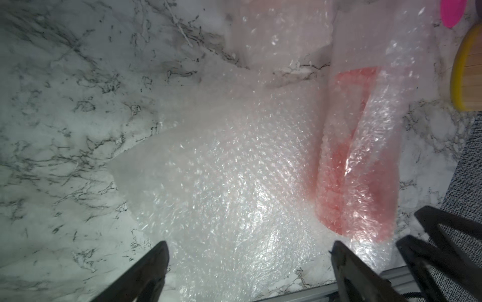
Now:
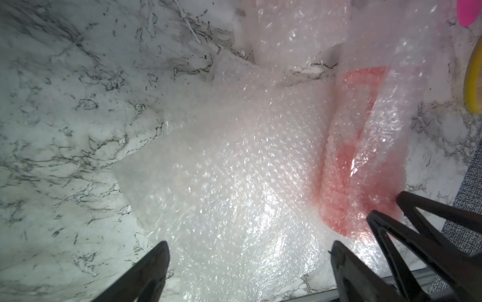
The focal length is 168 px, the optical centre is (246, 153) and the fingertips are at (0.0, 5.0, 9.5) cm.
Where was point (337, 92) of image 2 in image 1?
[329, 93]
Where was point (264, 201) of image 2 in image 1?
[256, 198]
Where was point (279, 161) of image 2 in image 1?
[270, 159]
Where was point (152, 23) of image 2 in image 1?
[146, 28]
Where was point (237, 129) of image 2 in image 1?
[227, 129]
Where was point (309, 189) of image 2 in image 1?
[301, 186]
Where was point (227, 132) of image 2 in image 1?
[217, 131]
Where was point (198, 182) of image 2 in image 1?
[191, 179]
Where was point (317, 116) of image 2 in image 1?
[306, 116]
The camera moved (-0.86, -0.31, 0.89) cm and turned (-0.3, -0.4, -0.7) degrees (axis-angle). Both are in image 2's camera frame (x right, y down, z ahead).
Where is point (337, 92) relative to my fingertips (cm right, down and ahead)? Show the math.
Match in image 1: (329, 93)
Lens distortion: small
Without the rotation = (329, 93) rotated by (0.3, 0.4, 0.7) degrees = (331, 93)
Parallax in x = 331 - 337 = -6 px, too small to triangulate
Estimated depth ~ 20.7 cm
Right of the camera ~ 11.3 cm
Down from the camera ~ -7.1 cm
Offset = (right, down, depth) - fingertips = (11.3, -7.1, 20.7) - (0.0, 5.0, 9.5) = (11.3, -12.1, 11.2) cm
If I closed now, would that point be between the fingertips? no
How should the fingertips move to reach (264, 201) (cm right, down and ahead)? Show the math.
Match in image 1: (256, 198)
Lens distortion: small
Without the rotation = (256, 198) rotated by (0.3, 0.4, 0.7) degrees = (257, 197)
Parallax in x = 257 - 264 = -7 px, too small to triangulate
Estimated depth ~ 21.5 cm
Right of the camera ~ 2.4 cm
Down from the camera ~ 5.7 cm
Offset = (right, down, depth) - fingertips = (2.4, 5.7, 21.5) - (0.0, 5.0, 9.5) = (2.4, 0.7, 12.0) cm
If I closed now, would that point be between the fingertips? no
